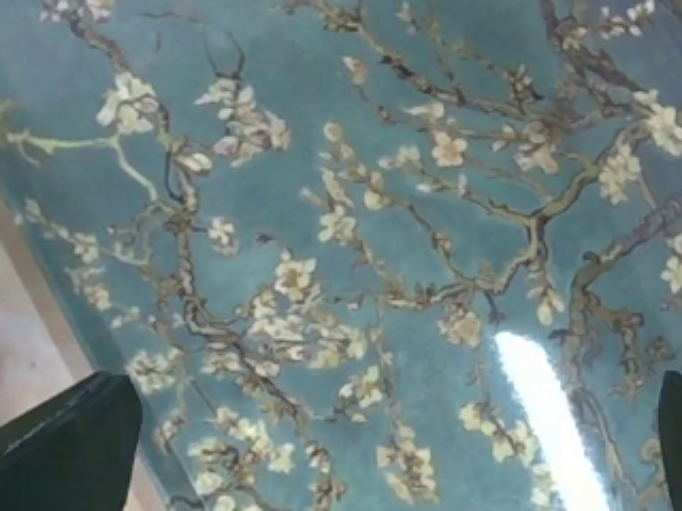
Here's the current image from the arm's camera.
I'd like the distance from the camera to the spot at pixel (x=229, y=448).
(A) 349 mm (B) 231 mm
(A)
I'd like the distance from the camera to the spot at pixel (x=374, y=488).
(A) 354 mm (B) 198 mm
(A)
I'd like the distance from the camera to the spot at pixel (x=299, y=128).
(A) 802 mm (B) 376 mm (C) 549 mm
(B)
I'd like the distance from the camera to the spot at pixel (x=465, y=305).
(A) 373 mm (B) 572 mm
(A)
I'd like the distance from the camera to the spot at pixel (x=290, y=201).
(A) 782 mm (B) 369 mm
(B)
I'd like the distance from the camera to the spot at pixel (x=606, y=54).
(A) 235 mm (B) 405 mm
(B)
